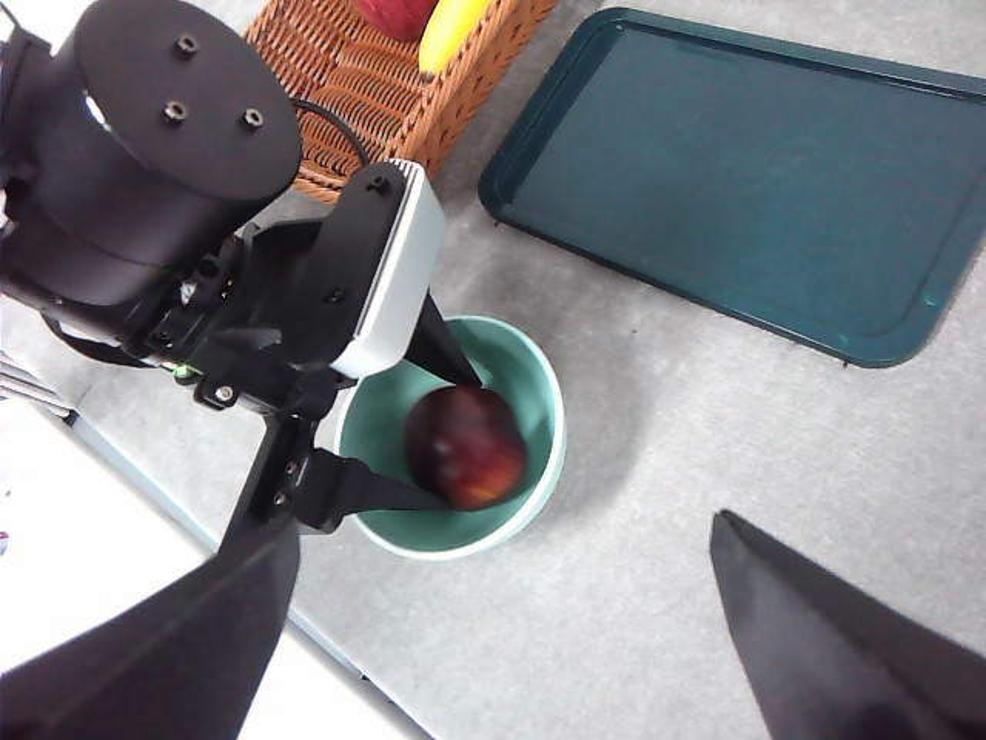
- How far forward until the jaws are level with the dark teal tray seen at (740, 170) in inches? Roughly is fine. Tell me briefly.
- 12 inches from the fingertips.
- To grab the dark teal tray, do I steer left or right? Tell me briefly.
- Right!
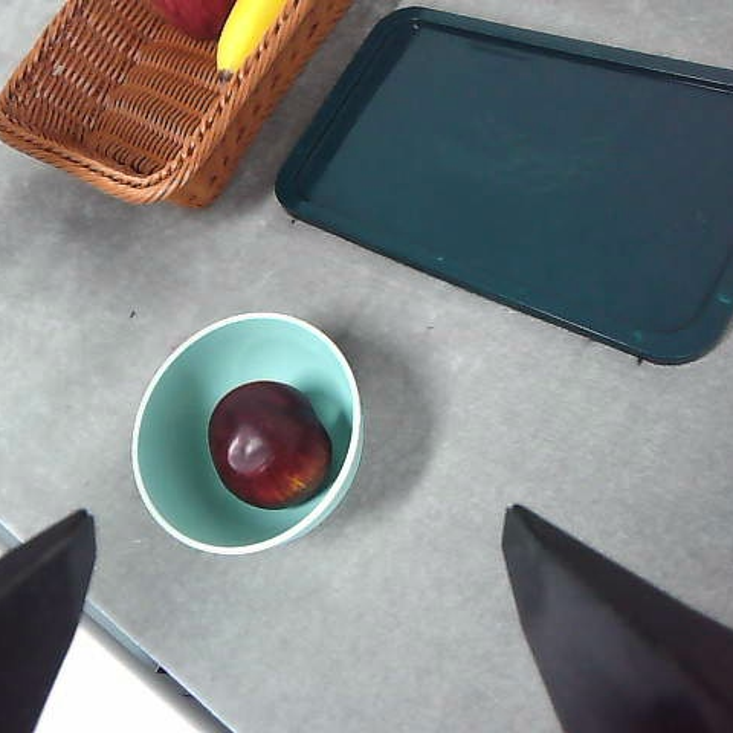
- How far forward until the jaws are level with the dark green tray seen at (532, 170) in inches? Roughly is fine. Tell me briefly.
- 12 inches from the fingertips.
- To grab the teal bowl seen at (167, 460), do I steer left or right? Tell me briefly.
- Left!
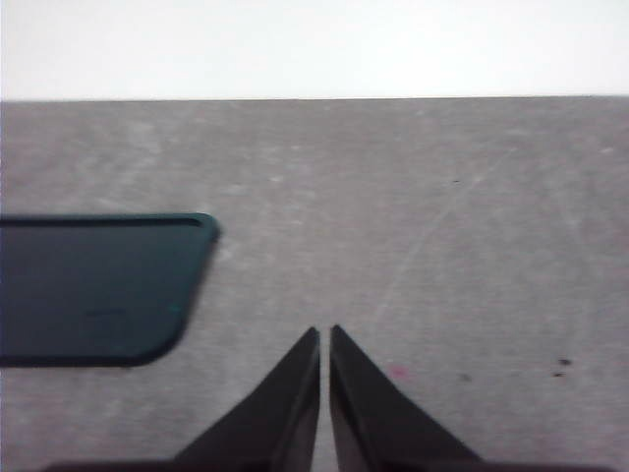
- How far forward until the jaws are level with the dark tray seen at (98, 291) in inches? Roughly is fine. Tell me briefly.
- 7 inches from the fingertips.
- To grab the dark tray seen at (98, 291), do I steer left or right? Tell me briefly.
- Left!
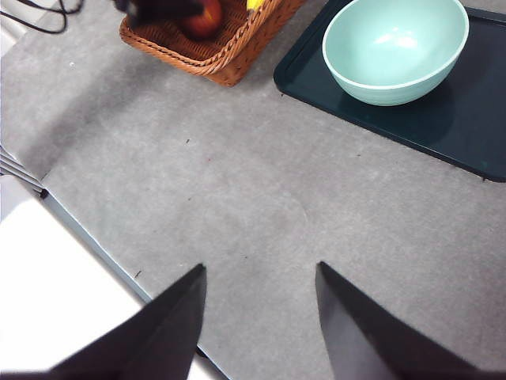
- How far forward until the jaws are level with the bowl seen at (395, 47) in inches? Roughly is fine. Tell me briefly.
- 12 inches from the fingertips.
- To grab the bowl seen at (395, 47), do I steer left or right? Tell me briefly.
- Right!
